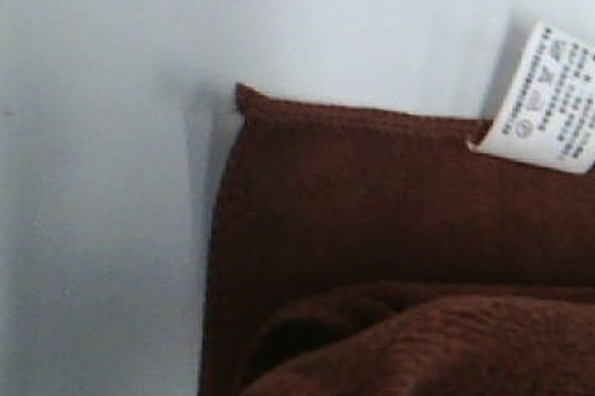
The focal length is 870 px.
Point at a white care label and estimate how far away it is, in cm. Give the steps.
Location: (553, 99)
Edge pixels: (528, 162), (587, 44)
Apparent size = sqrt((587 - 528)^2 + (162 - 44)^2) = 132 px
Real size: about 2.7 cm
Depth = focal length * real size / apparent size = 870 * 2.7 / 132 = 17.8 cm
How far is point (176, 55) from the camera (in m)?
0.167
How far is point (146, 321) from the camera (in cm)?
16.4
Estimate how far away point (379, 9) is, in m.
0.184
